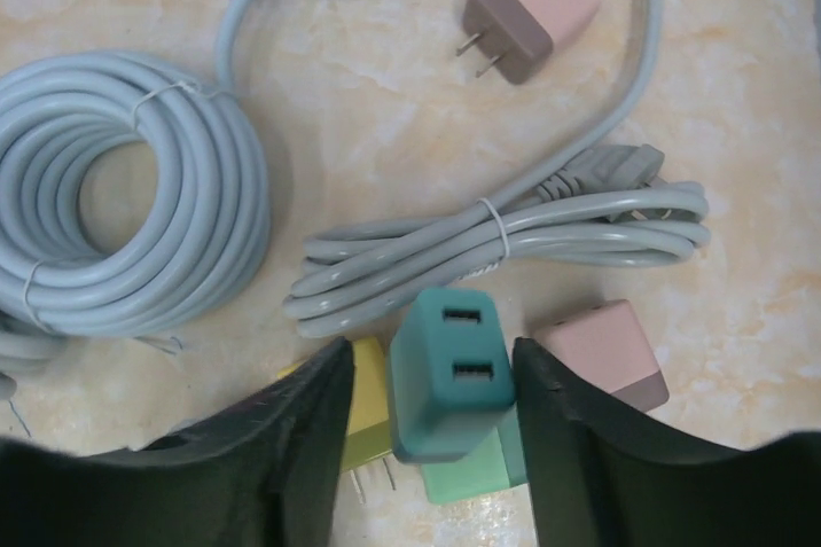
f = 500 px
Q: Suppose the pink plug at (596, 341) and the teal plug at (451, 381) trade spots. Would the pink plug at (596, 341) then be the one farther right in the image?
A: no
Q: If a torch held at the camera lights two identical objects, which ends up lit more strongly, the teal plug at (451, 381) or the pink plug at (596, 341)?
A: the teal plug
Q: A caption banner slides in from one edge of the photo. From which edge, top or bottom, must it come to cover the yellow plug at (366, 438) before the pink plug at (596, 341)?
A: bottom
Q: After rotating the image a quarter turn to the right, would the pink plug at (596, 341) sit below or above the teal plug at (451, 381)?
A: below
